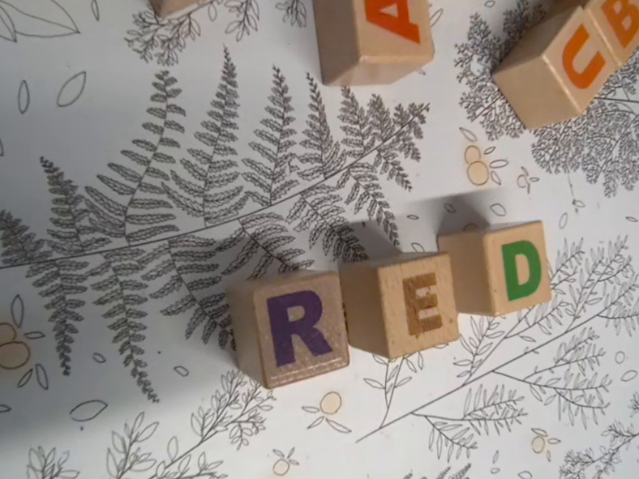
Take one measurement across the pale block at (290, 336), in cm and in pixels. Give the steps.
Physical size ≈ 3.1 cm
Edges: (281, 274), (298, 380)
Size in the image = √((298 - 281)² + (380 - 274)²) = 107 px
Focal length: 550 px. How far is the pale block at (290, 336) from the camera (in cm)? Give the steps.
Distance = focal length · physical size / size in the image = 550 · 3.1 / 107 = 15.9 cm
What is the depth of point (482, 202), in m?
0.233
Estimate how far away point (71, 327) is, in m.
0.168
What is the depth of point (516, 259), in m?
0.204
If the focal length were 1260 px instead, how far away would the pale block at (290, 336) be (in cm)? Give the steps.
Distance = focal length · physical size / size in the image = 1260 · 3.1 / 107 = 36.5 cm
